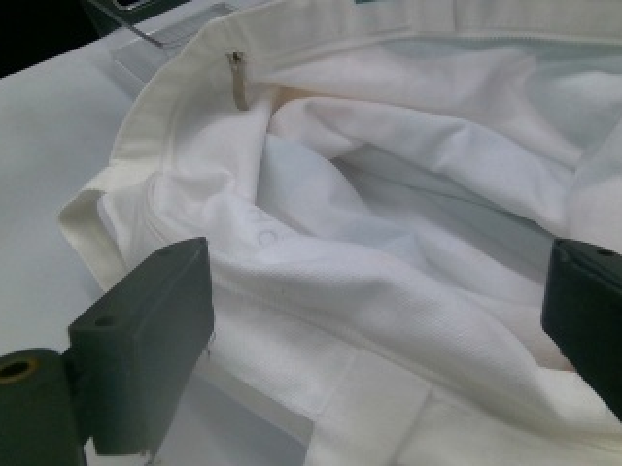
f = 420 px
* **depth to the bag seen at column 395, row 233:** 19.5 centimeters
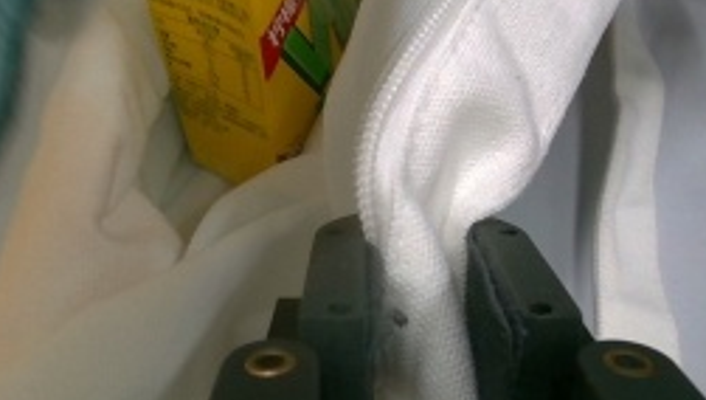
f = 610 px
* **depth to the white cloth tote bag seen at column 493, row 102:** 9.5 centimeters
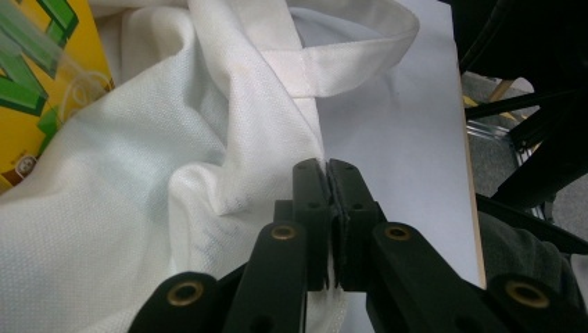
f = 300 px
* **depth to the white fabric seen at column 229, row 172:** 11.0 centimeters
